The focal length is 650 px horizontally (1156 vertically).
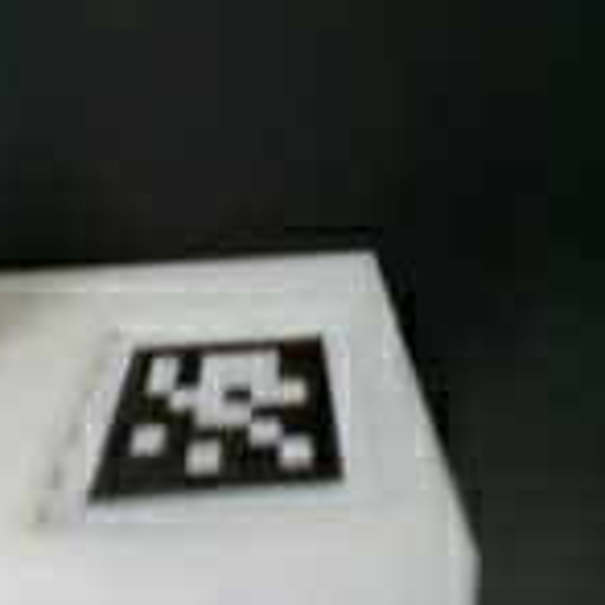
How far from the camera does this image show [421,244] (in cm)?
8.8

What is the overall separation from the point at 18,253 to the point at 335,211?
42mm

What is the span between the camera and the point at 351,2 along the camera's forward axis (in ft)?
0.270

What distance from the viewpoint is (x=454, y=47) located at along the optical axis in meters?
0.084

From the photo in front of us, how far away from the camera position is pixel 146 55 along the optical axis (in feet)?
0.269

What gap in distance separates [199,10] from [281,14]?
0.010m

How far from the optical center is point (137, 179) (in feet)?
0.277

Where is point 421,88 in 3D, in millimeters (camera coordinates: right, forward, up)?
(16, 85, 16)

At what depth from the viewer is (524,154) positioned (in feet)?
0.285

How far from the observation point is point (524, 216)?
0.088m

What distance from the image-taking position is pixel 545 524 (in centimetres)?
9.6

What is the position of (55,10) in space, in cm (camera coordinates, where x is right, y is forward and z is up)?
(-3.1, 8.1, 2.1)

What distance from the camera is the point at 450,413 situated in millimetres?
92

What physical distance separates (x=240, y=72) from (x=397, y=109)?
21 mm

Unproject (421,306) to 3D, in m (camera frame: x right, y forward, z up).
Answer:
(0.016, 0.089, 0.000)
